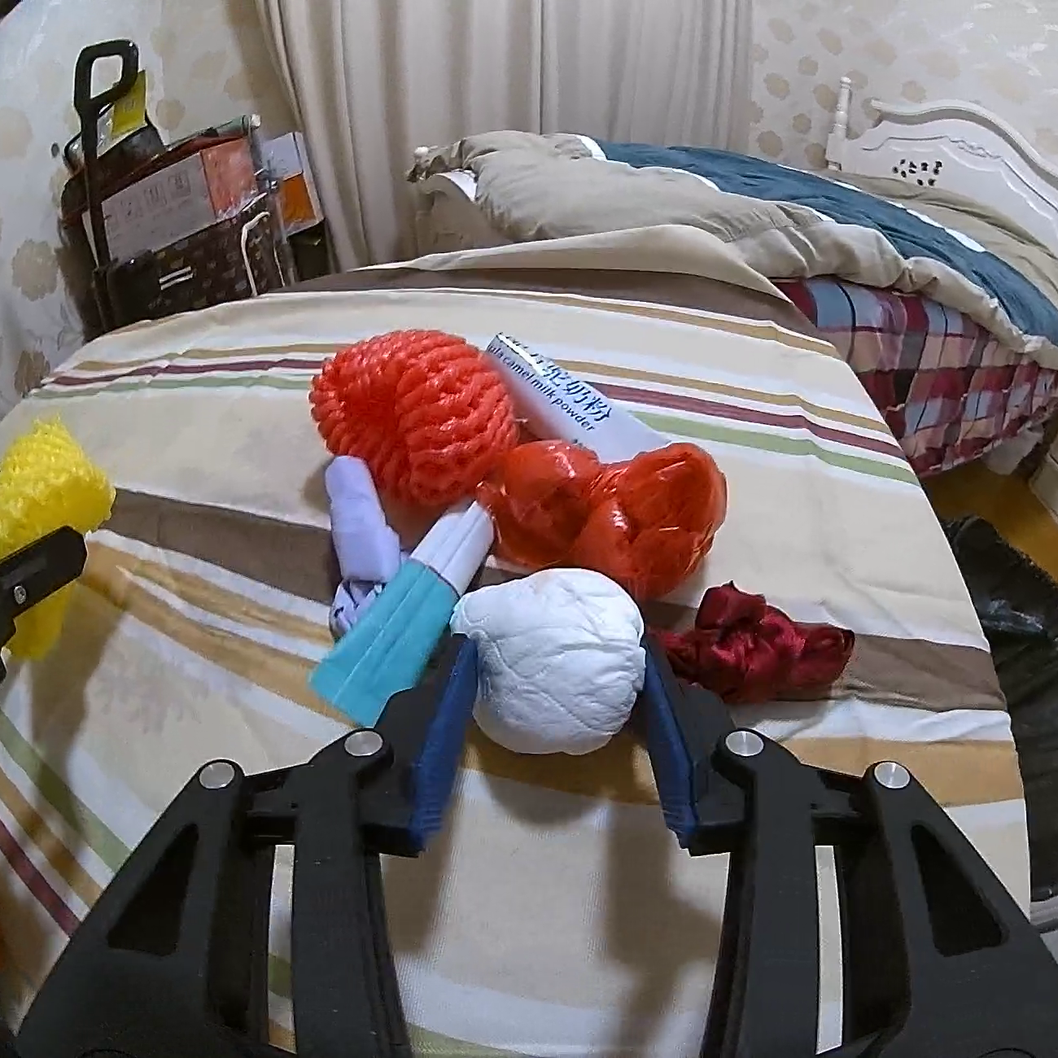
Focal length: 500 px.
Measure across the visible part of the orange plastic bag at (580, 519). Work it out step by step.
Actual size ≈ 7.2 cm
Endpoints: (493, 518), (721, 523)
Apparent size = sqrt((721 - 493)^2 + (523 - 518)^2) = 228 px
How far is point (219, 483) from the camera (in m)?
0.193
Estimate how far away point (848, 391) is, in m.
0.255
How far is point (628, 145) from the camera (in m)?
1.039
